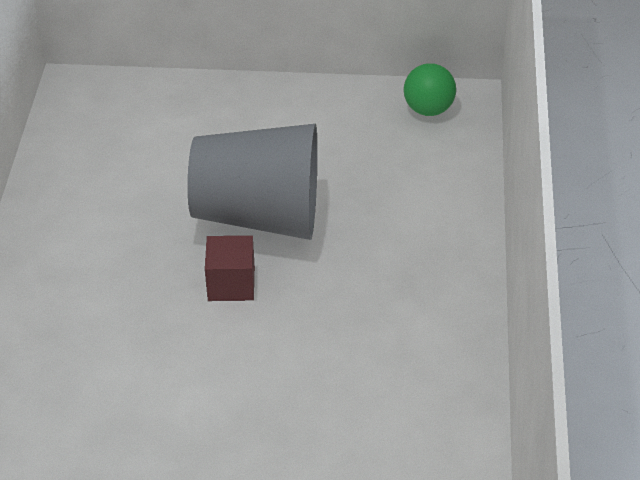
distance camera to the cube at column 230, row 268: 1.020 m
the surface at column 57, row 350 z distance from camera: 1.012 m
camera depth of the surface at column 160, row 413: 0.971 m
the ball at column 429, row 89 depth from viewpoint: 1.155 m
